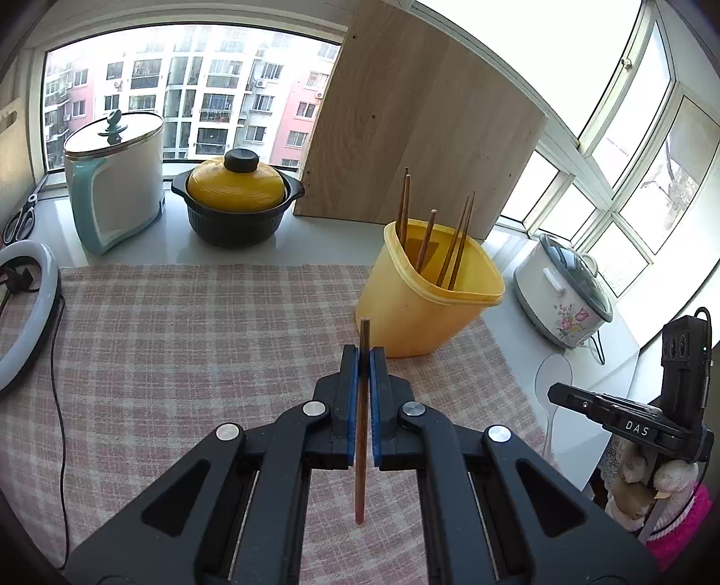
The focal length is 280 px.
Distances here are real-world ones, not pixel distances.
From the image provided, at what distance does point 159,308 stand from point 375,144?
42.1 centimetres

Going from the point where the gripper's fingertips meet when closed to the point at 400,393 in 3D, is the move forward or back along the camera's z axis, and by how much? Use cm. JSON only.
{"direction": "back", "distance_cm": 3.9}

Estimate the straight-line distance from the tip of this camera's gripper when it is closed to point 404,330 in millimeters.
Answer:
171

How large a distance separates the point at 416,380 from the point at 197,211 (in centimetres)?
35.8

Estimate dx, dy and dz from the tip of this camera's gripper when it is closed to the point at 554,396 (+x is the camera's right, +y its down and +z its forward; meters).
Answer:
(0.170, 0.064, 0.056)

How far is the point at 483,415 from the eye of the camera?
0.33 meters

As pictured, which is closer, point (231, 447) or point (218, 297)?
point (231, 447)

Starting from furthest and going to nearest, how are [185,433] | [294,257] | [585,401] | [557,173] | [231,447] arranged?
1. [557,173]
2. [294,257]
3. [185,433]
4. [585,401]
5. [231,447]

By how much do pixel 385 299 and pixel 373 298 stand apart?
0.03 meters

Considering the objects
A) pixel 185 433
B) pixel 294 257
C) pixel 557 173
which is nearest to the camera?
pixel 185 433

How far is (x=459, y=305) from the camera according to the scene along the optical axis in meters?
0.26

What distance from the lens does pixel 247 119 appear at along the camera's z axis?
0.44 metres

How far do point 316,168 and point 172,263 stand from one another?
0.907ft

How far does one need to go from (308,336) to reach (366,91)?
0.38 metres

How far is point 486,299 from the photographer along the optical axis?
267 mm

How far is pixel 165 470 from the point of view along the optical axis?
160 millimetres

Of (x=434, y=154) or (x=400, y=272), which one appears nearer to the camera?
(x=400, y=272)

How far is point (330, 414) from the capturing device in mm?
78

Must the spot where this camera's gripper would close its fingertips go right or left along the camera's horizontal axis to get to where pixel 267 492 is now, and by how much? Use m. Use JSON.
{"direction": "left", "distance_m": 0.021}

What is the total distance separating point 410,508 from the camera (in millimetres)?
218

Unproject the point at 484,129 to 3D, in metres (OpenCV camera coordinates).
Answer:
(0.266, -0.333, 0.489)

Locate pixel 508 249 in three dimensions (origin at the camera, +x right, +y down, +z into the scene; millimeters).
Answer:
(472, -113, 797)

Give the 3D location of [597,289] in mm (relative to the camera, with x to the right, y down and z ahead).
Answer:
(534, 12, 458)

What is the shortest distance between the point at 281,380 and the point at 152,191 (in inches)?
12.91

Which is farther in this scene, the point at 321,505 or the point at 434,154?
the point at 434,154

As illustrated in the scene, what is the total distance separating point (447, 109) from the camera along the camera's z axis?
433mm

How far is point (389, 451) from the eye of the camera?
0.07 m
